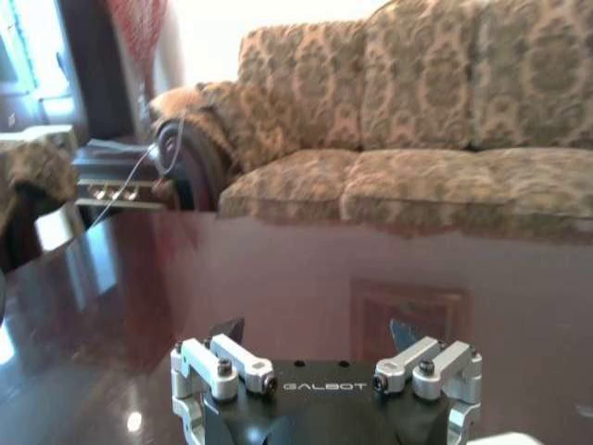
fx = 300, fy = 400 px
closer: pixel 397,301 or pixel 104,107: pixel 397,301
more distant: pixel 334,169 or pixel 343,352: pixel 334,169
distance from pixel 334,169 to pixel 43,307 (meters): 1.060
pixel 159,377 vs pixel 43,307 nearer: pixel 159,377
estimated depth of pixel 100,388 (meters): 0.392
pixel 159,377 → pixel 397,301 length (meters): 0.364
